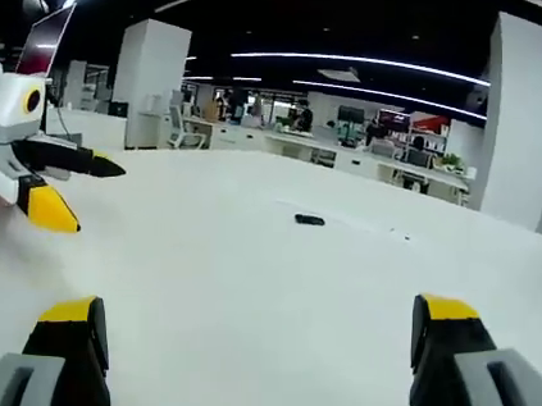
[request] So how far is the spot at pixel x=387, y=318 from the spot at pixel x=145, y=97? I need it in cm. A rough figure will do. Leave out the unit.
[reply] 490
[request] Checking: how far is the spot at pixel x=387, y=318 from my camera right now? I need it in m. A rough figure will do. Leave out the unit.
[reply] 0.19
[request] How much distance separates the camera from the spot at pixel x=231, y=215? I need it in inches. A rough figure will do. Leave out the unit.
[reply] 14
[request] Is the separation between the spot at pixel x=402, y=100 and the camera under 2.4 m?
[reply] No.
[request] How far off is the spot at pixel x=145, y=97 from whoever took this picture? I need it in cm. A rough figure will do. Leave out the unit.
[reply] 409
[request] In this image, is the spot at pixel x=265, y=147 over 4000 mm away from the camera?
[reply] No.
